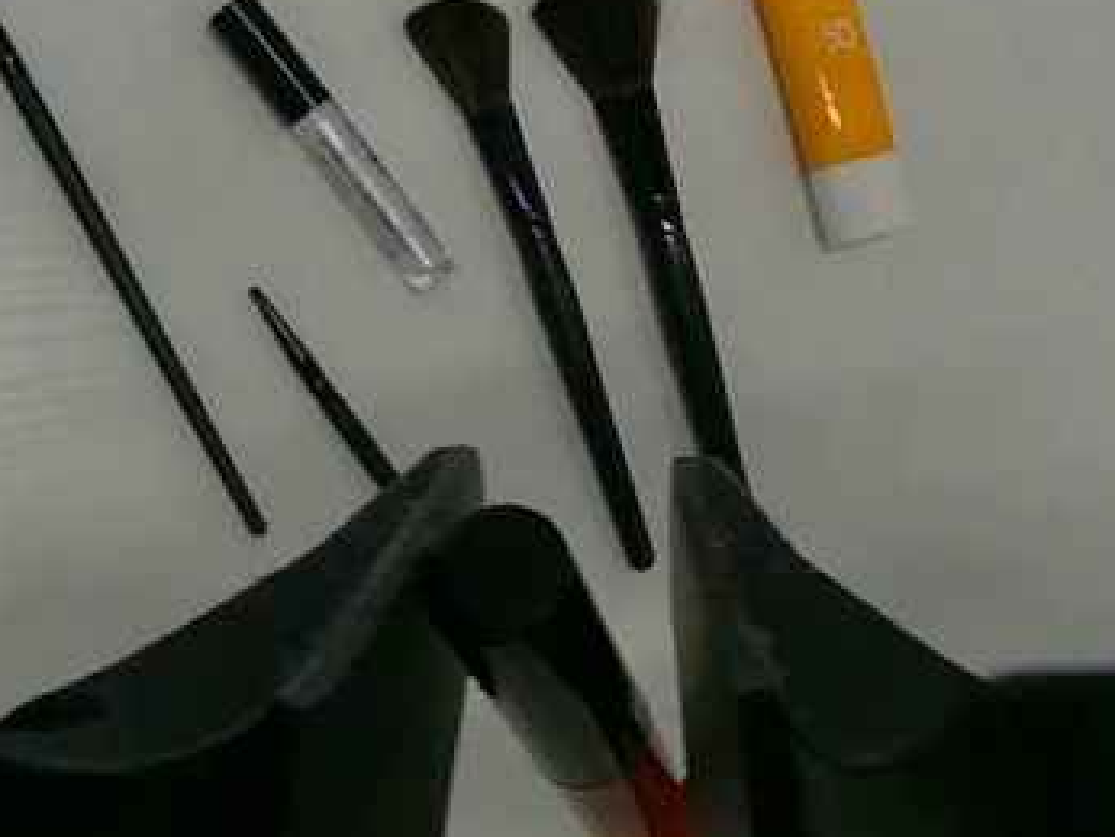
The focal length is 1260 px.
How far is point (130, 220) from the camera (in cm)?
30.9
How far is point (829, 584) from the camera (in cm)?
10.2
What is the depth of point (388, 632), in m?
0.09
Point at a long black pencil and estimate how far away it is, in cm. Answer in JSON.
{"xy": [91, 220], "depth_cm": 30.2}
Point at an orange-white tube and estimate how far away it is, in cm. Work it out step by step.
Position in the image: (823, 75)
Endpoints: (778, 83), (874, 55)
Span in pixels = sqrt((874 - 778)^2 + (83 - 55)^2) = 100 px
True span ≈ 3.5 cm
Depth = focal length * true span / span in pixels = 1260 * 3.5 / 100 = 44.1 cm
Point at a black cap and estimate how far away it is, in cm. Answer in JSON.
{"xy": [513, 590], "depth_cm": 11.0}
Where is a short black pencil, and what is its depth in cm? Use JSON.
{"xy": [323, 391], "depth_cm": 32.8}
